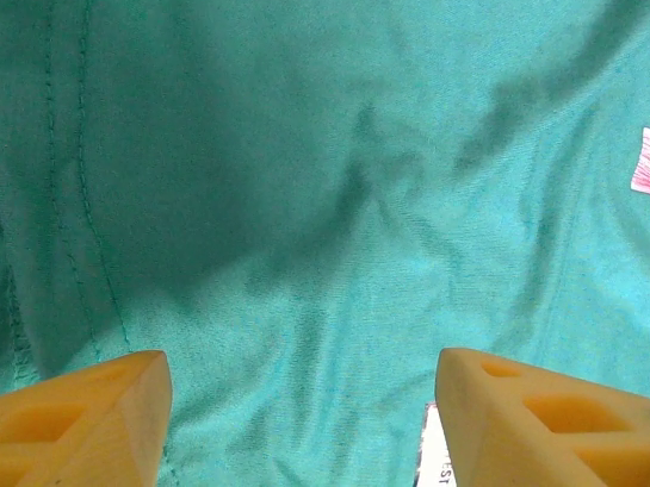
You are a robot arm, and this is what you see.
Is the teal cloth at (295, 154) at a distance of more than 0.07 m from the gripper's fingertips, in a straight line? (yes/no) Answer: no
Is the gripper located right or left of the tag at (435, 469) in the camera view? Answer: left
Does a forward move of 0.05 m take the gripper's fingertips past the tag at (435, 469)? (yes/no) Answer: yes
